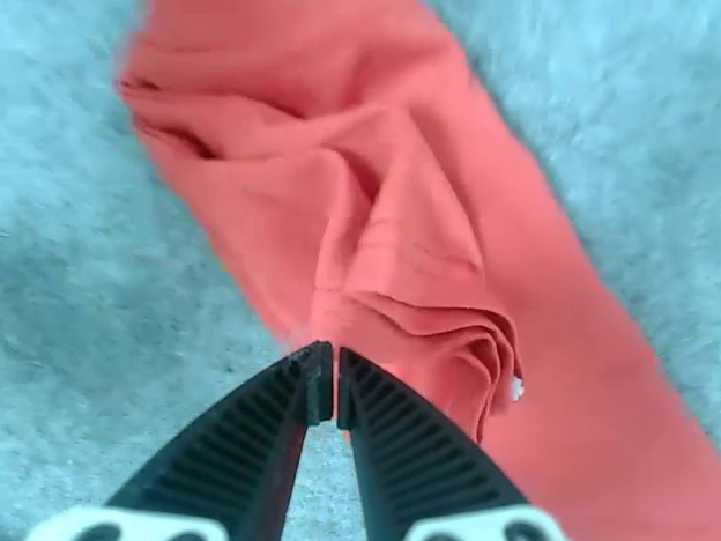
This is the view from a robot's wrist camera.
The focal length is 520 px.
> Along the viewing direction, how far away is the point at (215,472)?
About 0.087 meters from the camera.
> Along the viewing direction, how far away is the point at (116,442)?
About 0.217 meters from the camera.
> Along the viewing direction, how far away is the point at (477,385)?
About 0.187 meters from the camera.
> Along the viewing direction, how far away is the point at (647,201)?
About 0.177 meters from the camera.
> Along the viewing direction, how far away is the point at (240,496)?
About 0.083 meters from the camera.
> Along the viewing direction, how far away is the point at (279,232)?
About 0.168 meters from the camera.
